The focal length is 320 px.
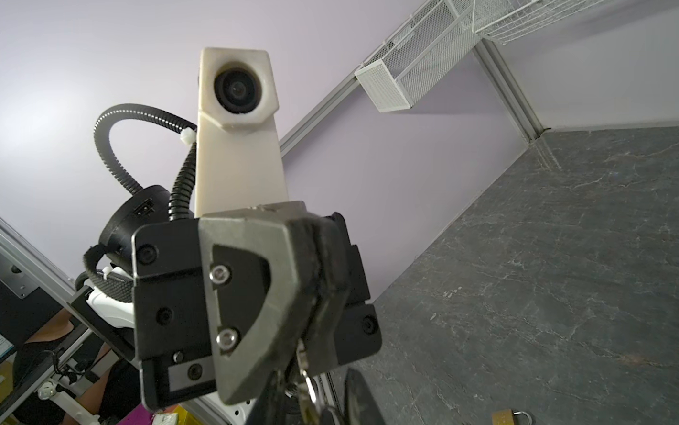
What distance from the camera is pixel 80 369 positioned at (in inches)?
29.93

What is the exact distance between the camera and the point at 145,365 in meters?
0.121

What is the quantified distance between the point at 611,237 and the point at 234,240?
571 mm

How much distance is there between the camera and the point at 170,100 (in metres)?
0.635

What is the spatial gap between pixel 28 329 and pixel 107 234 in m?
0.783

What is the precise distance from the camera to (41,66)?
570mm

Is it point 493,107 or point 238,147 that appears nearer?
point 238,147

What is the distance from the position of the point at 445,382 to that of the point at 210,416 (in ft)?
1.933

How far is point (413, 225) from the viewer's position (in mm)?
798

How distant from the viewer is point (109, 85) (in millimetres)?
604

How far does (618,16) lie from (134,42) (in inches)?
33.81

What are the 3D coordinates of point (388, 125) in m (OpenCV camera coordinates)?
(0.111, -0.189, 0.755)

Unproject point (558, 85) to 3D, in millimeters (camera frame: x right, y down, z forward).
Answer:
(456, -251, 711)

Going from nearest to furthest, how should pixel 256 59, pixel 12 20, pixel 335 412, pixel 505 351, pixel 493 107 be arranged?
1. pixel 335 412
2. pixel 256 59
3. pixel 505 351
4. pixel 12 20
5. pixel 493 107

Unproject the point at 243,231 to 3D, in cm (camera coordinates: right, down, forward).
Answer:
(-2.9, 0.5, 9.5)

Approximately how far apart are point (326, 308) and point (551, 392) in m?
0.444

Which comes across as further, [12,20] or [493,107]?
[493,107]

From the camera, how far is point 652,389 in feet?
1.134

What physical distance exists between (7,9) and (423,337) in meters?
0.951

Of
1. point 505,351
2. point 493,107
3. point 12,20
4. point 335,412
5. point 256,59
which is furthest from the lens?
point 493,107

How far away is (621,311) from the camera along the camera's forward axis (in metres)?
0.414

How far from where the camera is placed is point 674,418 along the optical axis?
1.056ft

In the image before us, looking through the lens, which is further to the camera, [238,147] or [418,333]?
[418,333]
